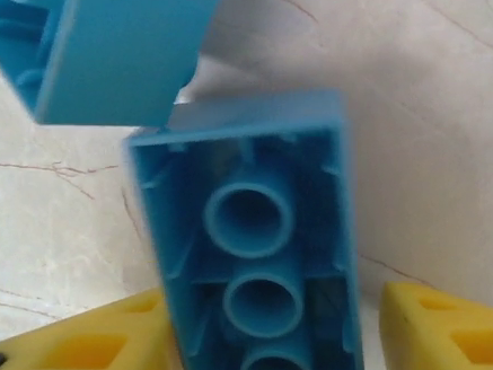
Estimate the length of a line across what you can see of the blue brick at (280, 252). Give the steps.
Actual span ≈ 3.0 cm
Opposite edges: (159, 262), (354, 247)
Apparent span = √((354 − 159)² + (262 − 247)²) = 196 px
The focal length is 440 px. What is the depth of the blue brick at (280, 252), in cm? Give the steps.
Depth = focal length × actual span ÷ apparent span = 440 × 3.0 ÷ 196 = 6.7 cm
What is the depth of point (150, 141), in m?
0.06
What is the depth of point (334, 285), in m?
0.08
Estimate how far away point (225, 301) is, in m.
0.07
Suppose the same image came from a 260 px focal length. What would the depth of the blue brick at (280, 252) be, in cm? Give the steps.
Depth = focal length × actual span ÷ apparent span = 260 × 3.0 ÷ 196 = 4.0 cm
